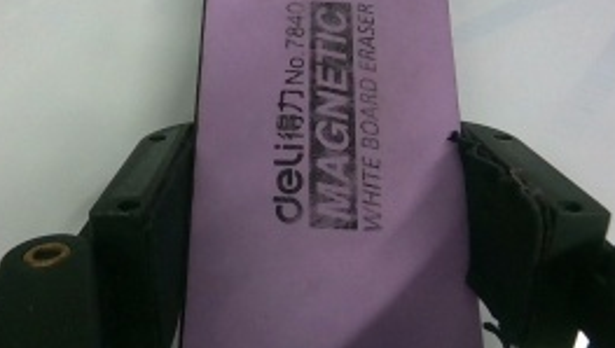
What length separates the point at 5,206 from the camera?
0.117m

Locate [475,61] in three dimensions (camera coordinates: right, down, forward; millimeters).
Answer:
(43, -29, 131)

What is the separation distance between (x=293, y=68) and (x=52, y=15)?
0.274 ft

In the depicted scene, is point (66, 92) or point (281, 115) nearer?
point (281, 115)

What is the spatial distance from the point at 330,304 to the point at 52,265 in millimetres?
40

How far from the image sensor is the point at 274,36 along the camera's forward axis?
88 mm

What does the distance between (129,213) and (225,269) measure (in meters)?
0.020

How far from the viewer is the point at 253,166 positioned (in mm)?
82

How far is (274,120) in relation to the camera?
0.277ft

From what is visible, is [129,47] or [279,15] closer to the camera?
[279,15]

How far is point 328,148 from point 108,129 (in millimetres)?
66

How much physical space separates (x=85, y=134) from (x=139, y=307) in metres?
0.069

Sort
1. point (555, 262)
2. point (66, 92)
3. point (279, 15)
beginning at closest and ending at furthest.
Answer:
point (555, 262)
point (279, 15)
point (66, 92)

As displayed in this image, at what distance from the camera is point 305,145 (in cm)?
8.4

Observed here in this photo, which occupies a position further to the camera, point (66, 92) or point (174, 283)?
point (66, 92)

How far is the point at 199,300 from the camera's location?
77 mm

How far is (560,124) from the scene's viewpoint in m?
0.128

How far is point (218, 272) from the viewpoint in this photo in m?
0.078

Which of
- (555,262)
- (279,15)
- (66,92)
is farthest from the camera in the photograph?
(66,92)

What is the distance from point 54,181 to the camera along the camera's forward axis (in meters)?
0.119

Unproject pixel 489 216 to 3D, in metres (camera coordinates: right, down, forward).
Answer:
(0.027, 0.006, 0.078)

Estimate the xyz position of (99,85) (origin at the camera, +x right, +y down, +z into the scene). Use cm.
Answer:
(-5.4, -2.3, 12.6)

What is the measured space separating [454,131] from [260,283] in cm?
4.1
